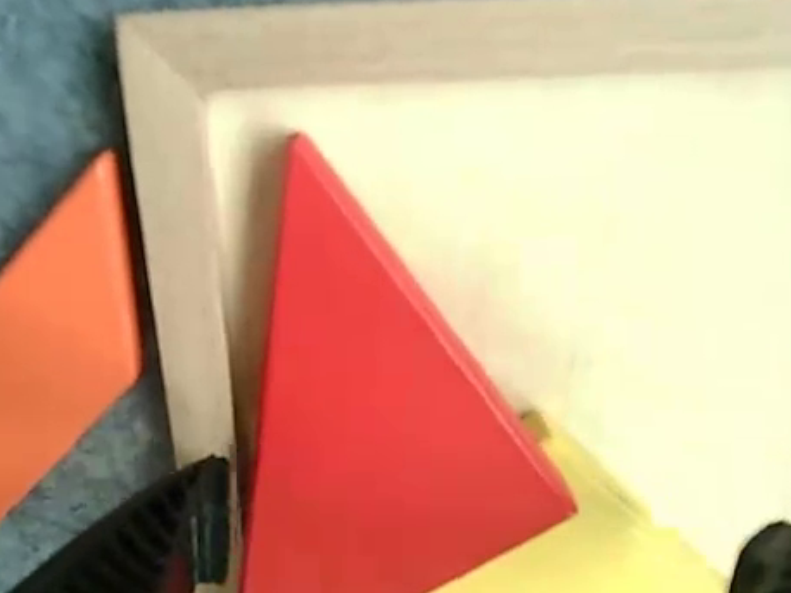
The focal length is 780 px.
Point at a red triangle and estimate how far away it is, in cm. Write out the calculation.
Position in the image: (399, 472)
Endpoints: (260, 414), (533, 444)
Size in the image = √((533 - 260)² + (444 - 414)²) = 275 px
True size ≈ 3.9 cm
Depth = focal length × true size / size in the image = 780 × 3.9 / 275 = 11.1 cm
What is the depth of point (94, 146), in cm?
11.3
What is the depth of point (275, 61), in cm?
9.9
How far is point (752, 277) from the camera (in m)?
0.117
